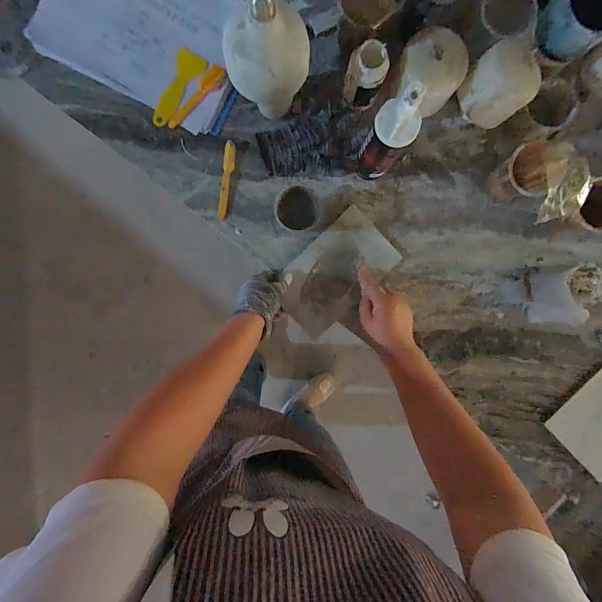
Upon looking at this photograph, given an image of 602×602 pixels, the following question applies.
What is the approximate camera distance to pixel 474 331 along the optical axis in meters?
0.554

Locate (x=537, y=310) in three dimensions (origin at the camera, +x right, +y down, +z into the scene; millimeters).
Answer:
(405, 15, 545)

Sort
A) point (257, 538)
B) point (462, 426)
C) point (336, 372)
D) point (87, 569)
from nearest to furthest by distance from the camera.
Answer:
point (87, 569) < point (257, 538) < point (462, 426) < point (336, 372)

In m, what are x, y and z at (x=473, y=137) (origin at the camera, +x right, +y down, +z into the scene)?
(0.285, -0.272, 0.524)

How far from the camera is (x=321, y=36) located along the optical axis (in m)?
0.507

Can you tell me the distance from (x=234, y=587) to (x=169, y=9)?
28.41 inches

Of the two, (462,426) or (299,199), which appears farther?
(299,199)

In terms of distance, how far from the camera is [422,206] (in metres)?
0.532

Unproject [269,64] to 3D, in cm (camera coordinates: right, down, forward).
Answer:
(-3.9, -29.2, 38.9)

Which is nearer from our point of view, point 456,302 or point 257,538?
point 257,538

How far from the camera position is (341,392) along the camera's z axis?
4.010ft

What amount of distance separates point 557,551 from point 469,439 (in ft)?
0.404

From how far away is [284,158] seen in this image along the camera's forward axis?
517mm

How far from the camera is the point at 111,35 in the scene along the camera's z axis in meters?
0.498

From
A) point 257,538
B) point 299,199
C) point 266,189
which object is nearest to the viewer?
point 257,538

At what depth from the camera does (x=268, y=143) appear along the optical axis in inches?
20.16

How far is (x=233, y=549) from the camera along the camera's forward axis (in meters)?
0.232

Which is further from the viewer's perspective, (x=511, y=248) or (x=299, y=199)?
(x=511, y=248)

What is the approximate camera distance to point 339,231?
527 millimetres

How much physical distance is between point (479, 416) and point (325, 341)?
2.354 feet

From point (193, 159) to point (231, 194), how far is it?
82 mm

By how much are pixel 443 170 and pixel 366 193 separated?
0.133 m

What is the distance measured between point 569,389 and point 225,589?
632 millimetres
